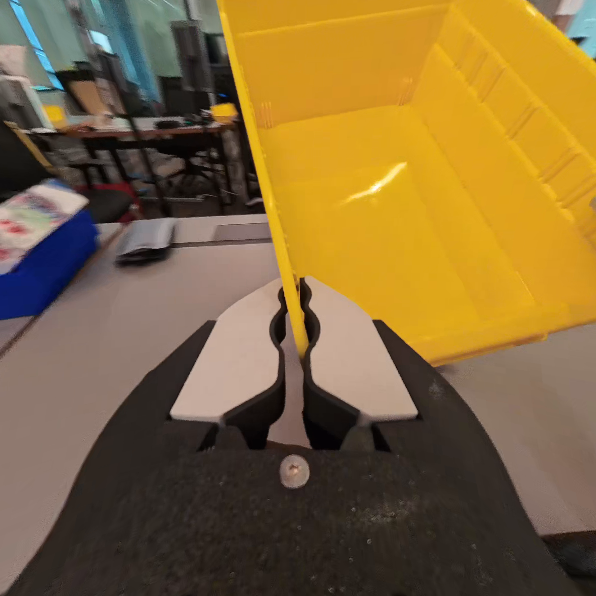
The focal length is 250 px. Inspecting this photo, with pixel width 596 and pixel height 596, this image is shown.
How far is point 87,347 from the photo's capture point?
414 mm

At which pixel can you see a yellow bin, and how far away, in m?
[419,193], 0.247 m

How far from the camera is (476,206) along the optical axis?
0.230 metres

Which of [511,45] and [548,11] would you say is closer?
[511,45]

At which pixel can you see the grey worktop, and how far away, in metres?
(97, 338), 0.428 metres

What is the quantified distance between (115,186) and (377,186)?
2654 mm

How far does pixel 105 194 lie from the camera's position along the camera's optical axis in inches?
60.36

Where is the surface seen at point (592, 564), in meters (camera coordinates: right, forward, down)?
(0.272, 0.231, 0.246)

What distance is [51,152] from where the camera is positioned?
2044 millimetres

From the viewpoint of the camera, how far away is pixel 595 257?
0.525 ft

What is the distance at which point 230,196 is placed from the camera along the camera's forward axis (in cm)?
265.0

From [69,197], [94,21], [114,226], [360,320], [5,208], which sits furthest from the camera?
[94,21]

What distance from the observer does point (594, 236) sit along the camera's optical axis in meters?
0.160

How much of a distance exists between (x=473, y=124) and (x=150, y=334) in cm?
51.0

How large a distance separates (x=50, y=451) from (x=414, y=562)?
43.6 centimetres

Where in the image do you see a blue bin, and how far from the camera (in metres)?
(42,258), 0.490 metres

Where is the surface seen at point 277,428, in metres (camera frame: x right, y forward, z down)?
(-0.025, 0.315, 0.164)

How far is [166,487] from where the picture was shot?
4.7cm

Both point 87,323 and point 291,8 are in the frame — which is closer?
point 291,8

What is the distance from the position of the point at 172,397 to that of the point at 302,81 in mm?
299
